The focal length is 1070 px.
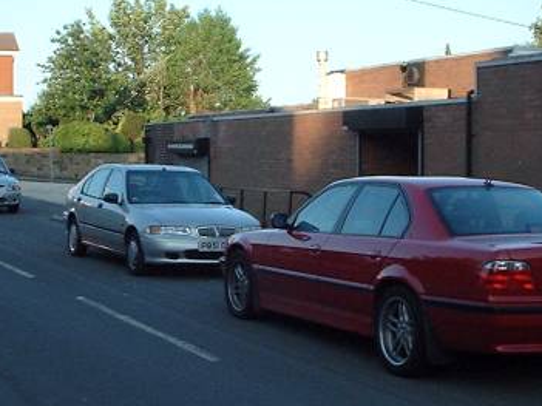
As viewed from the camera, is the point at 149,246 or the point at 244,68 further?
the point at 244,68

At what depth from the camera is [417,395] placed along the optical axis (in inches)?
304

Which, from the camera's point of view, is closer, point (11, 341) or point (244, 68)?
point (11, 341)

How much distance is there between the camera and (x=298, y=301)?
993 centimetres

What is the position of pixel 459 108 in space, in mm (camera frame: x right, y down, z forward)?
(2906, -1456, 16557)

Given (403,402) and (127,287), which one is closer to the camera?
(403,402)

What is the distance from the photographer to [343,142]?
67.0ft

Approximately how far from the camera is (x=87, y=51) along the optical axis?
204 ft

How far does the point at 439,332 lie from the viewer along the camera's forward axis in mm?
7961

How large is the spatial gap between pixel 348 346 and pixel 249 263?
1.67 metres

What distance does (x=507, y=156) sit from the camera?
50.6 feet

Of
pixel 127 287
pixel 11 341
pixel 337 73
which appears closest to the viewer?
pixel 11 341

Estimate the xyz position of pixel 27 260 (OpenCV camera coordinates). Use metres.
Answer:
(-3.77, 0.88, 16.48)

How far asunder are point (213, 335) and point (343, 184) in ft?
6.11

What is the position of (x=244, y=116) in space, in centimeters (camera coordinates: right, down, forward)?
(-60, -198, 2437)

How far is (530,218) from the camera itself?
8590mm

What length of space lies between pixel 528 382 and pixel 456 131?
8773 mm

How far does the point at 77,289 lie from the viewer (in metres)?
13.2

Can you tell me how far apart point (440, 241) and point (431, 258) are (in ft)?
0.51

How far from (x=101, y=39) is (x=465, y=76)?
39.8 meters

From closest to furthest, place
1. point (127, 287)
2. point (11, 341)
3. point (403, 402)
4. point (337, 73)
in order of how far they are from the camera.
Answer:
point (403, 402) < point (11, 341) < point (127, 287) < point (337, 73)

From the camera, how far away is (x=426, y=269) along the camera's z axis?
26.4 feet

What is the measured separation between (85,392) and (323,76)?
23.0 meters
